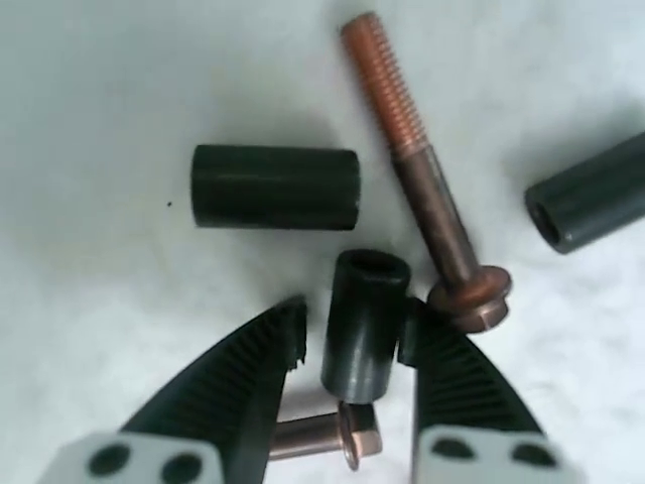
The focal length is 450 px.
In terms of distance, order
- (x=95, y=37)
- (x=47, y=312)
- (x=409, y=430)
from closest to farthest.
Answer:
(x=95, y=37)
(x=47, y=312)
(x=409, y=430)

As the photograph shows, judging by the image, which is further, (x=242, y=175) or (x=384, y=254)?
(x=384, y=254)

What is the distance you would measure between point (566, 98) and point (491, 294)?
0.053m

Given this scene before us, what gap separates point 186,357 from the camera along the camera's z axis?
0.434 ft

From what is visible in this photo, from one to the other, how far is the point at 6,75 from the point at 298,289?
0.282ft

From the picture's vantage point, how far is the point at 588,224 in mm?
110

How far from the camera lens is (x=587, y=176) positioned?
111 millimetres

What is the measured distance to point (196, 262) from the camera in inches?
4.83

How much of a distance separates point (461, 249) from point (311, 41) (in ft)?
0.204

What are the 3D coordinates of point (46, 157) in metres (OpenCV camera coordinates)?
(-0.068, -0.020, 0.109)

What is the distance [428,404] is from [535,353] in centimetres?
6.7

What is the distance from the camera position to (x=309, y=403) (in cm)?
14.2

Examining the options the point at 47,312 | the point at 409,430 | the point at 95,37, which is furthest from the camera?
the point at 409,430

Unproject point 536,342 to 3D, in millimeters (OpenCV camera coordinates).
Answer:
(62, 31, 139)

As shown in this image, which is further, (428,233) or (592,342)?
(592,342)

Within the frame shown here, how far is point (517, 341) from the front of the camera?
13.8cm

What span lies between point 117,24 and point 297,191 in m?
0.054

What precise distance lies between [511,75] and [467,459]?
8.7cm

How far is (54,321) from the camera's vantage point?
0.409 ft

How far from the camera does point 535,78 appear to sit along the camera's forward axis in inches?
4.40

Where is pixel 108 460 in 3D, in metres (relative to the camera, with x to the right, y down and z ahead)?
(-0.036, 0.035, 0.073)

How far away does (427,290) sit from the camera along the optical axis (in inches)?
5.17

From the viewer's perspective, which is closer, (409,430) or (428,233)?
(428,233)
